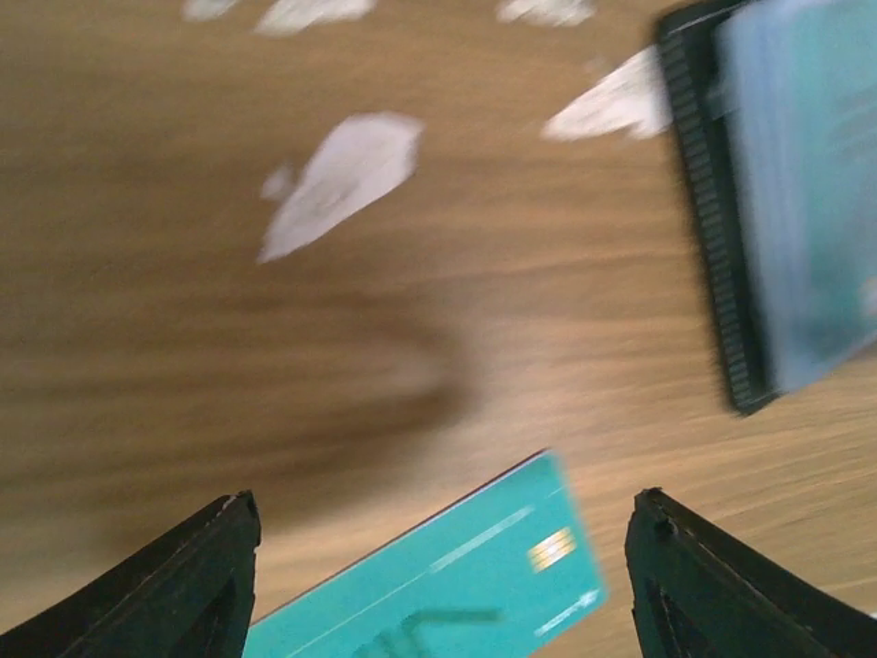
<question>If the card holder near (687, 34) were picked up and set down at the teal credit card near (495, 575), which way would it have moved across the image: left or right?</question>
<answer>left</answer>
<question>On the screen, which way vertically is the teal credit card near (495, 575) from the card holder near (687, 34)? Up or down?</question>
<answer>down</answer>
